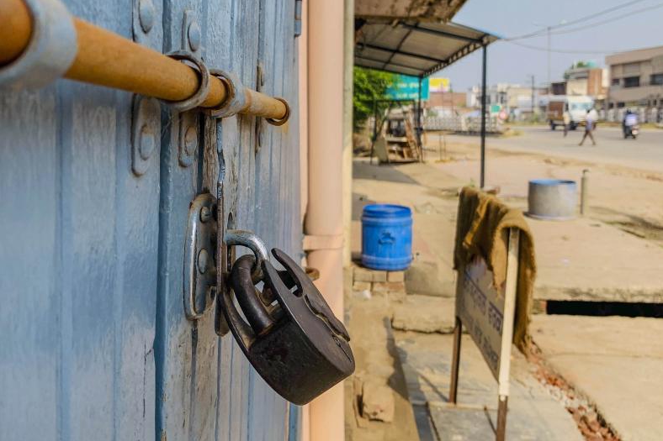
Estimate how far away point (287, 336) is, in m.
0.776
